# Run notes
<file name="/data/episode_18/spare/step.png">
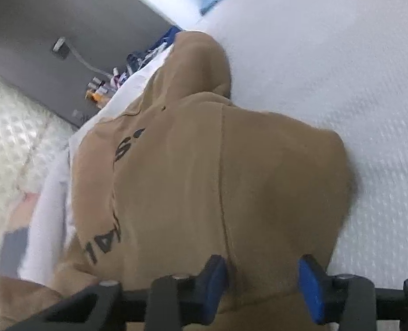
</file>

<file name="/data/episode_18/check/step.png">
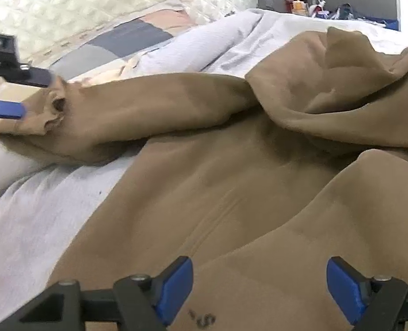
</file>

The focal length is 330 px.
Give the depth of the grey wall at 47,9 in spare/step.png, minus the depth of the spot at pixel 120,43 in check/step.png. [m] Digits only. 0.487
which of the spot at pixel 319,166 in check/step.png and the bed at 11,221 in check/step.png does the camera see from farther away bed at 11,221 in check/step.png
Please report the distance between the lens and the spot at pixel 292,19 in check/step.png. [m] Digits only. 0.839
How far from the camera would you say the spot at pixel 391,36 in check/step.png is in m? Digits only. 0.686
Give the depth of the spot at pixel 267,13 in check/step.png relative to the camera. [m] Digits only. 0.912
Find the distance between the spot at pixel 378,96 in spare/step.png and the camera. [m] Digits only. 0.204
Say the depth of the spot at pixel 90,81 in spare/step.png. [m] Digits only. 1.598
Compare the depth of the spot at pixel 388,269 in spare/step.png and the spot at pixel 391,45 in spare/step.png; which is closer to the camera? spot at pixel 388,269 in spare/step.png
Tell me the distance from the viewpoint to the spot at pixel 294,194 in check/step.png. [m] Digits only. 0.322
